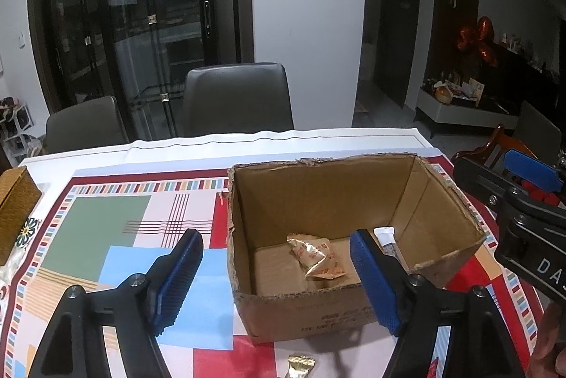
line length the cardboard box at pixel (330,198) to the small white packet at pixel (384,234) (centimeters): 11.7
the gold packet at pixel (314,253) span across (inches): 1.7
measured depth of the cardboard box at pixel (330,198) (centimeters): 29.1
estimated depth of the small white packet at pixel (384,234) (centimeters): 32.4
